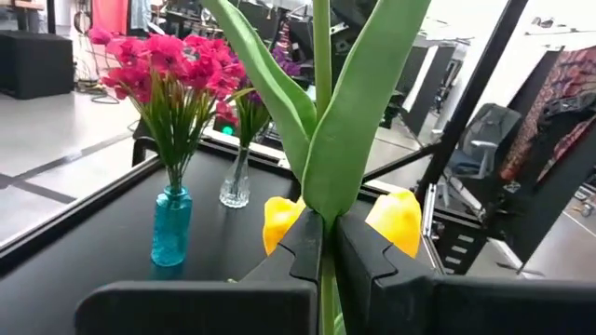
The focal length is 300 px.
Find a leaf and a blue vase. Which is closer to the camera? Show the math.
Leaf: pixel (348, 124), depth ≈ 9.4 cm
Blue vase: pixel (174, 201), depth ≈ 46.2 cm
Comparison: 9.4 < 46.2
Closer to the camera: leaf
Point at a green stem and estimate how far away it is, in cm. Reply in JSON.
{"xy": [321, 21], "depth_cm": 9.9}
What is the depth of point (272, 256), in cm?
6.9
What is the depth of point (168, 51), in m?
0.321
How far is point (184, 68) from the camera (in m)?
0.339
